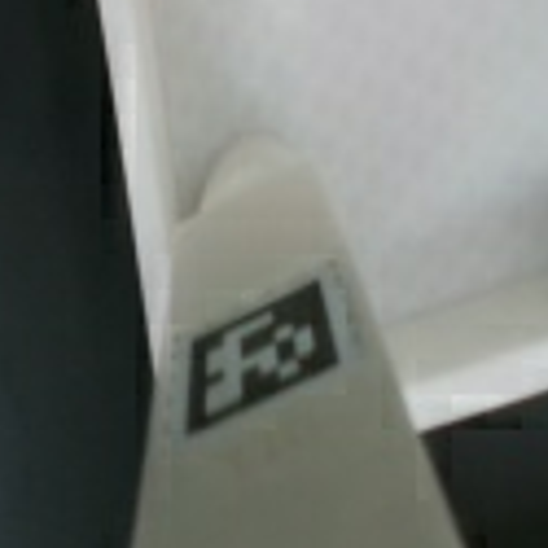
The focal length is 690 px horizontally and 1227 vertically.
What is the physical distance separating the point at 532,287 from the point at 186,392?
0.367ft

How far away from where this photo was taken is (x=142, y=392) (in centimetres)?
18.4

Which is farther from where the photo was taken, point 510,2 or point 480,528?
point 480,528

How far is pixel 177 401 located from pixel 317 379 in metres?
0.02

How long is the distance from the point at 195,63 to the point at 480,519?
0.345 feet

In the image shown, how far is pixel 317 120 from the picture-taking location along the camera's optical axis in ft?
0.57

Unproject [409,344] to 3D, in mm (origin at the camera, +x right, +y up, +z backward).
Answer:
(34, -10, -175)

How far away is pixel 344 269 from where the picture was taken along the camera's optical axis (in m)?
0.11

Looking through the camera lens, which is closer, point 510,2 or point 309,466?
point 309,466

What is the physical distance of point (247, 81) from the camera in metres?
0.17

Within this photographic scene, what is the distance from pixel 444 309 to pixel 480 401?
2.7cm

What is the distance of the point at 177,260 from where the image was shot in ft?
0.46

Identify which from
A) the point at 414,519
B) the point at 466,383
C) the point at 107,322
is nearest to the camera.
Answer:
the point at 414,519

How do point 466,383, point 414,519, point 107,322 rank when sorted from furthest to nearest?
1. point 107,322
2. point 466,383
3. point 414,519

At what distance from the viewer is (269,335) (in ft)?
0.34

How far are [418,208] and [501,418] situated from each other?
0.137 feet

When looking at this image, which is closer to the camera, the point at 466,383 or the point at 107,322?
the point at 466,383

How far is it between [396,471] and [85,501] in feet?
0.44

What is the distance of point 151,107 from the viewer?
153 mm

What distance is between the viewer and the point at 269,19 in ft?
0.56

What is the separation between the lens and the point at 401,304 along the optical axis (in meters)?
0.18

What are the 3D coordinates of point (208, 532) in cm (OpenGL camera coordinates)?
(-0.7, -1.6, -7.5)

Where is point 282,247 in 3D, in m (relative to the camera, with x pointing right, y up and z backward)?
(0.002, 0.003, -0.125)
